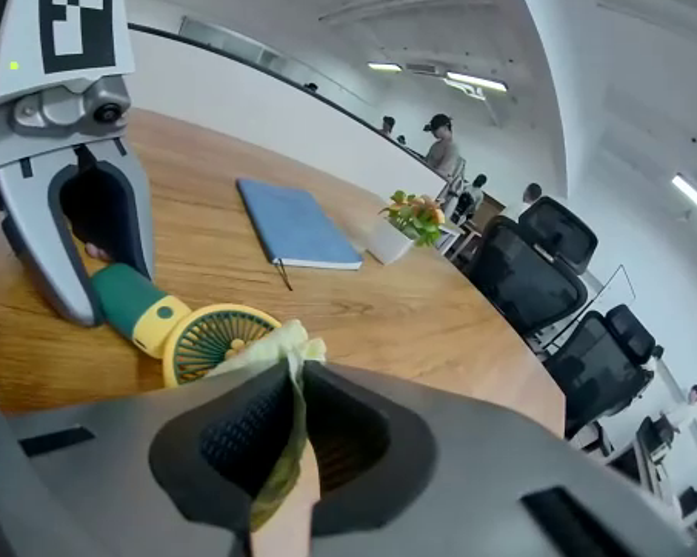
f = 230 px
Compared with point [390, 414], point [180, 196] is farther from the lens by one hundred seventy-eight millimetres.
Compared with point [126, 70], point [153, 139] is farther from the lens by two hundred forty millimetres.
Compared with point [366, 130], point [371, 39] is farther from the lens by three thousand forty-seven millimetres.
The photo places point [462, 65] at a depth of three thousand three hundred four millimetres.
